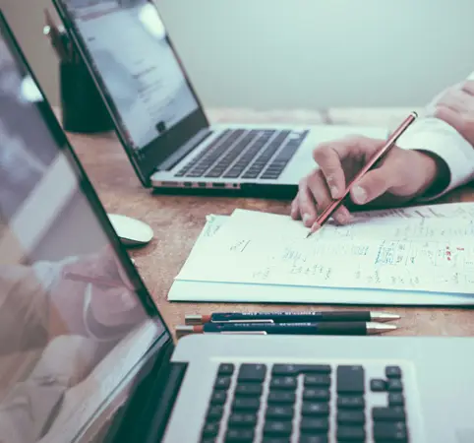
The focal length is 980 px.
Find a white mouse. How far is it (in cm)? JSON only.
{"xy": [131, 229], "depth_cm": 95.1}
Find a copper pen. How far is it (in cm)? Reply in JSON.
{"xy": [363, 171], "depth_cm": 98.9}
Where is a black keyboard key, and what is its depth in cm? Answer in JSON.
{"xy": [301, 369], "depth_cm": 70.9}
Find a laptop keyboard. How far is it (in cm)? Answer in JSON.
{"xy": [245, 155], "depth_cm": 116.8}
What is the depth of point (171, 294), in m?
0.849
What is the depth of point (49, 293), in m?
0.676
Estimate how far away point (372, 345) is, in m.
0.740
